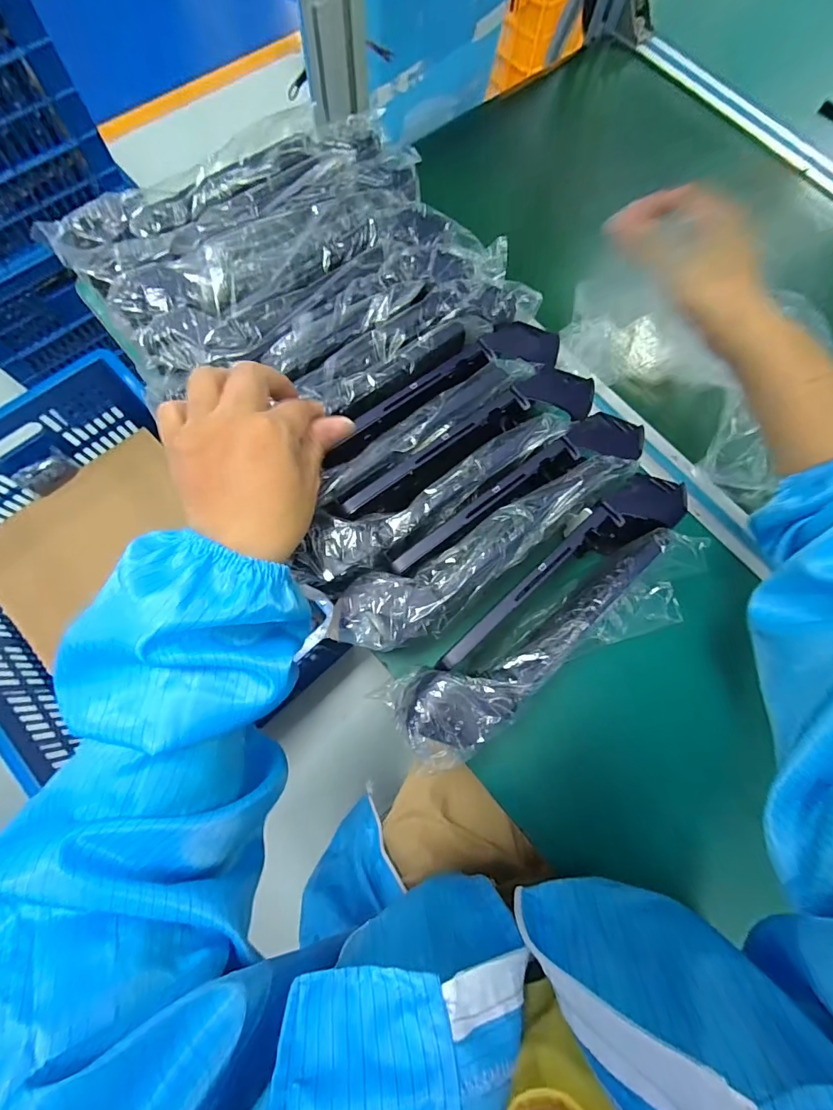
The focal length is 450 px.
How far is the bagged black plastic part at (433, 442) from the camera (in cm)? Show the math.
Endpoints: (321, 507), (581, 378)
Physical span ≈ 21.2 cm
Apparent span = sqrt((581 - 321)^2 + (507 - 378)^2) = 290 px
Distance from the camera = focal length * physical span / apparent span = 450 * 21.2 / 290 = 32.9 cm
